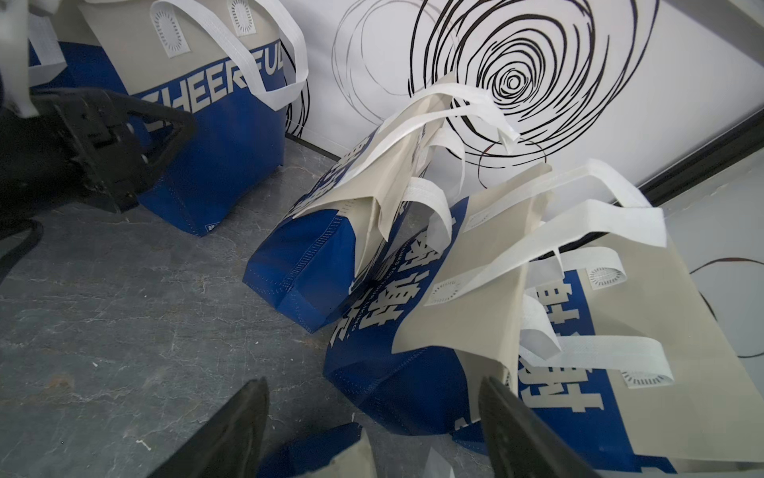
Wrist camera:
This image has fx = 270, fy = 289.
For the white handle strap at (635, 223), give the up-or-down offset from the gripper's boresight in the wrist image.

22 mm up

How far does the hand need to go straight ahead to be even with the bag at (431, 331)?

61 mm

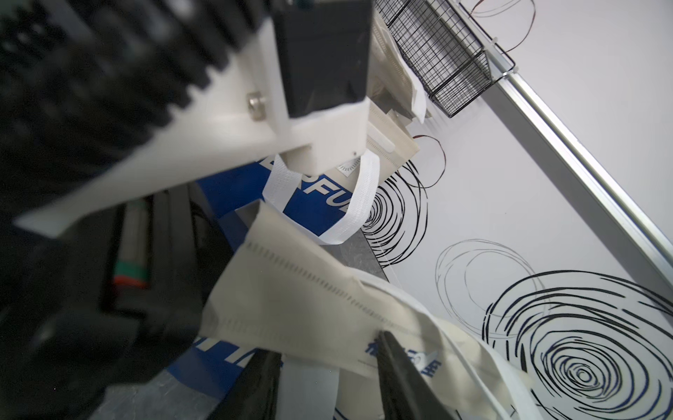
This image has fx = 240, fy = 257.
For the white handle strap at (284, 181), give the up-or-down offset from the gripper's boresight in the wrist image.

23 mm up

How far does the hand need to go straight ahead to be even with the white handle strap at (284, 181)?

113 mm

